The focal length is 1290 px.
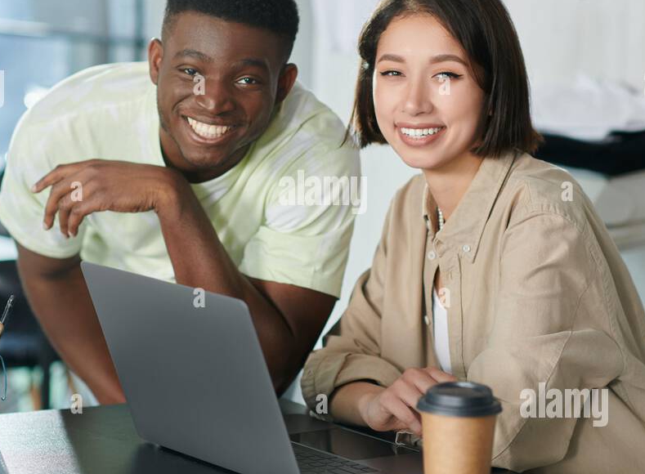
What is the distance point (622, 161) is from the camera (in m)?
2.61

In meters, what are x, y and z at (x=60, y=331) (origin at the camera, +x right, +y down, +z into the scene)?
(-0.47, 0.17, 2.32)

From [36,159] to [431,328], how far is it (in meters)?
0.78

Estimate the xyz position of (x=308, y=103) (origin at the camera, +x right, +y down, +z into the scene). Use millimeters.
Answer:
(-23, -219, 2112)

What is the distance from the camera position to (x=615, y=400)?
162 cm

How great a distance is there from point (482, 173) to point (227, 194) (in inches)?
21.1

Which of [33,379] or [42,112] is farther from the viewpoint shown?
[33,379]

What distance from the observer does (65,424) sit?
1.68 m

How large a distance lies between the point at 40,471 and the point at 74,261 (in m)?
0.87

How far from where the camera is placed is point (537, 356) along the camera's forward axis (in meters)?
1.51

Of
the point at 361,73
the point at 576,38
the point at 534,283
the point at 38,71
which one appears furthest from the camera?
the point at 38,71

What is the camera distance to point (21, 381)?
12.9 ft

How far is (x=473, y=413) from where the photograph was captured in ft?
4.07

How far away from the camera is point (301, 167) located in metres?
2.08

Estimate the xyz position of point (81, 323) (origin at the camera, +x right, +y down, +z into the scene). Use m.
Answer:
(-0.43, 0.15, 2.30)

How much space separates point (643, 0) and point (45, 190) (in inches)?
60.1

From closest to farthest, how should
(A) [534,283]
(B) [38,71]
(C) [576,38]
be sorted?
1. (A) [534,283]
2. (C) [576,38]
3. (B) [38,71]

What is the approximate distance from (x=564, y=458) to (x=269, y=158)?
727 mm

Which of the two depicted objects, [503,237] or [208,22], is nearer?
[503,237]

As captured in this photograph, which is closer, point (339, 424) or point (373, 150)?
point (339, 424)

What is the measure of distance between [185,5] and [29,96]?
2.47 m

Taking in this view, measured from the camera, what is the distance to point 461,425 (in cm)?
125

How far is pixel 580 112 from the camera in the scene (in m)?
2.75
